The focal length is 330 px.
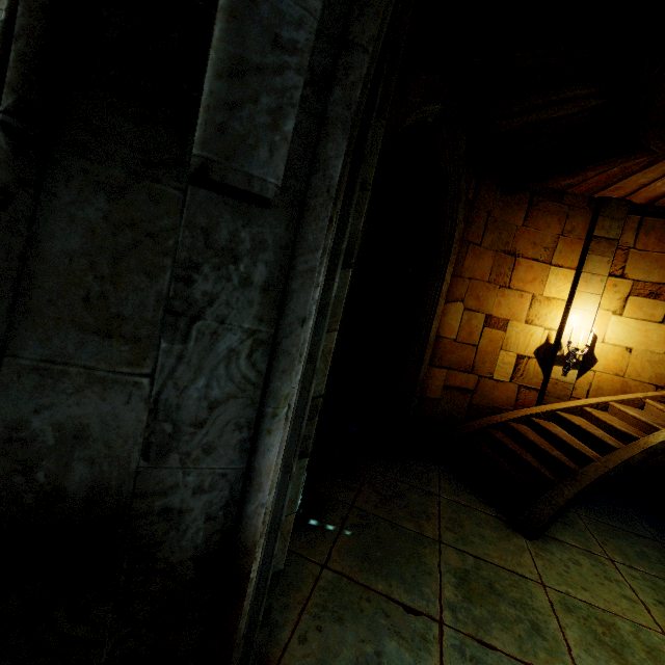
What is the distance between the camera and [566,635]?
3.10m

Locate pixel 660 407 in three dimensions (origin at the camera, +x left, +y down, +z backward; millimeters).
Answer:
(-5411, 1243, -5488)

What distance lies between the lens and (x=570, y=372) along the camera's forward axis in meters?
6.80

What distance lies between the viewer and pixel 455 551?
3902 millimetres

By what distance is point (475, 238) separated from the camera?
6457mm

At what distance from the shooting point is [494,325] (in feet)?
22.7

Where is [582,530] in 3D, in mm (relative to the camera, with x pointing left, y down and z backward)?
(-3761, 2979, -5004)

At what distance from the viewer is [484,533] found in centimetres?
437

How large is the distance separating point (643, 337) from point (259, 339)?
8.50 metres

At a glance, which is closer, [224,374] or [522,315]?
[224,374]

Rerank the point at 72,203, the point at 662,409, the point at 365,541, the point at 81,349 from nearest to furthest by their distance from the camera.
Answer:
the point at 72,203 < the point at 81,349 < the point at 365,541 < the point at 662,409

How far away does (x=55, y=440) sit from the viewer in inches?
26.0

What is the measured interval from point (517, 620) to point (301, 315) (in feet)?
13.3

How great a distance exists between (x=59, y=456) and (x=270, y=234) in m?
0.63

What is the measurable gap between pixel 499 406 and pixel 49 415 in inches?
309

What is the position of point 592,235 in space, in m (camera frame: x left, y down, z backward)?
(-5.16, -1.93, -6.59)

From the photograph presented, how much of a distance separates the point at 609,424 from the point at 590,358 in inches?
69.0

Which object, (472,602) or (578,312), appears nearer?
(472,602)

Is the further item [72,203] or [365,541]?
[365,541]

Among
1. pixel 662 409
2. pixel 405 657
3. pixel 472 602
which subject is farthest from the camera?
pixel 662 409

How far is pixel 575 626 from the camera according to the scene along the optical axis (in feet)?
10.6

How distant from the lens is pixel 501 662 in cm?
270

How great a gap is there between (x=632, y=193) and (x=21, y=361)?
343 inches
